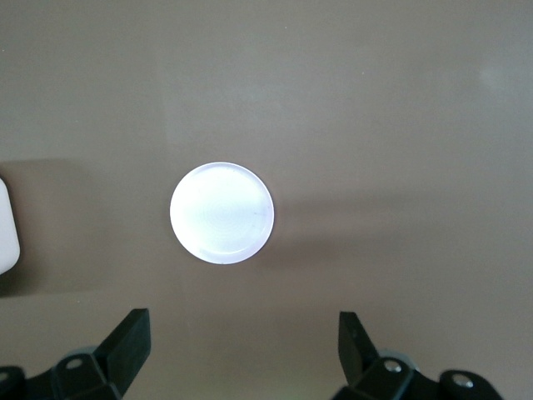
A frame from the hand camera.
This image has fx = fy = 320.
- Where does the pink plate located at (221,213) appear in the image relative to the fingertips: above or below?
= above
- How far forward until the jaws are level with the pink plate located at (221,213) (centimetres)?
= 42.4
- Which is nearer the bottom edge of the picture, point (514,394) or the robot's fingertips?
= point (514,394)
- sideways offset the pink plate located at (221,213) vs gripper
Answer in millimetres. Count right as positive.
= -70
